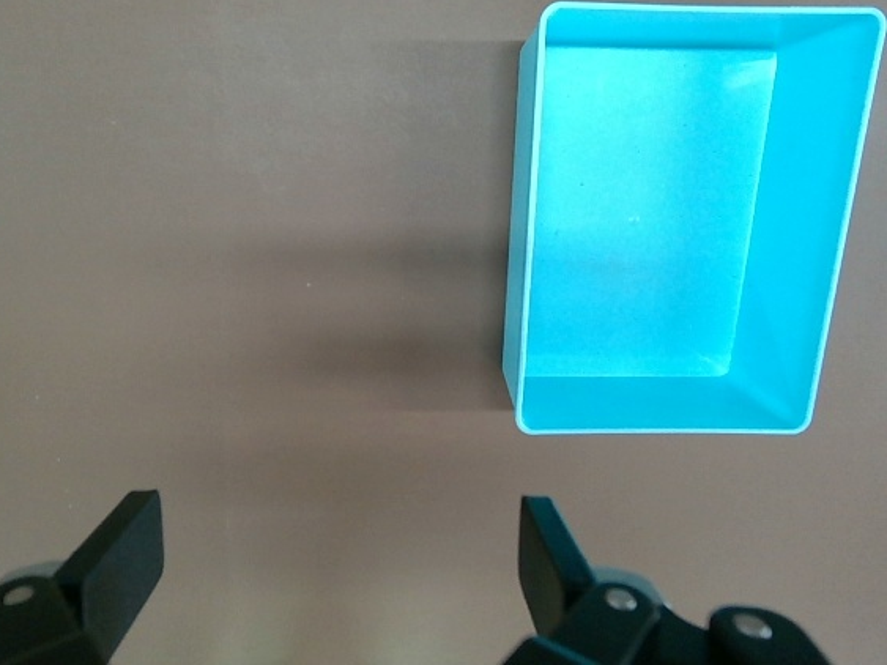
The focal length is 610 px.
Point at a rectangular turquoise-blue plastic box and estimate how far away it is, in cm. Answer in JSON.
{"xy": [689, 136], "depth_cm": 53.2}
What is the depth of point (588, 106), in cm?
52.5
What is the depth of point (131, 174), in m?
0.532
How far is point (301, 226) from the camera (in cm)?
54.5
